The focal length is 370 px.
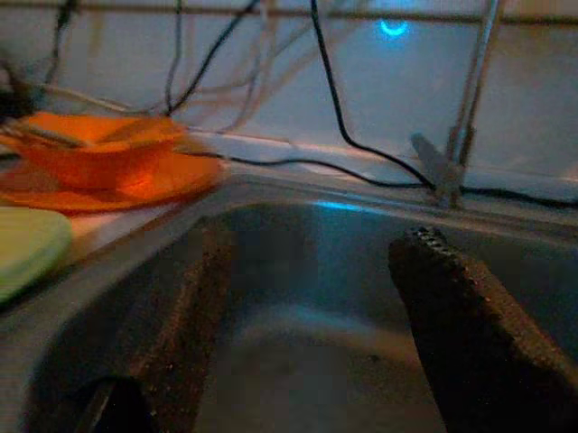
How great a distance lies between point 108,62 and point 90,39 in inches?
1.57

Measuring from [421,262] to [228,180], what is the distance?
14.02 inches

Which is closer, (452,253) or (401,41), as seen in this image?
(452,253)

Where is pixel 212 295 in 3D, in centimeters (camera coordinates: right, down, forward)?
(-1.6, 1.8, 8.0)

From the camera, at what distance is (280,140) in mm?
487

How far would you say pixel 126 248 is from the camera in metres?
0.272

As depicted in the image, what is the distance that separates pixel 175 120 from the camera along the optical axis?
51.3cm

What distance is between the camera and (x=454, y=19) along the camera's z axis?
1.196 ft

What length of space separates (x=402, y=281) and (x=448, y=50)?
0.363m

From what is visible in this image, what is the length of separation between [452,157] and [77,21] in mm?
526

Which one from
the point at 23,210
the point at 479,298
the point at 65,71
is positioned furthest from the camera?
the point at 65,71

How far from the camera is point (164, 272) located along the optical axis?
7.3cm

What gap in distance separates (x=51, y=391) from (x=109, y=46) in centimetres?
47.3

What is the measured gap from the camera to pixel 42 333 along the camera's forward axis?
18.5cm

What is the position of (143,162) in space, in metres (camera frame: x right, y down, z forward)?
(-0.144, -0.049, 0.364)

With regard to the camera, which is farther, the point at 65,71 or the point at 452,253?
the point at 65,71

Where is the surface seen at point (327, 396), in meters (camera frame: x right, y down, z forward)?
(0.040, 0.185, 0.362)

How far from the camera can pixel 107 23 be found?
487mm

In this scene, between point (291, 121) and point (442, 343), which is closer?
point (442, 343)

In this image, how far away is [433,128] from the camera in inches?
16.15

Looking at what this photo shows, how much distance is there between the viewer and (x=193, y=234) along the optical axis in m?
0.087

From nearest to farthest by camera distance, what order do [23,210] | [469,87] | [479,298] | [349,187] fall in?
[479,298] → [23,210] → [469,87] → [349,187]

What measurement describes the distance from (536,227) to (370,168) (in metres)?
0.185
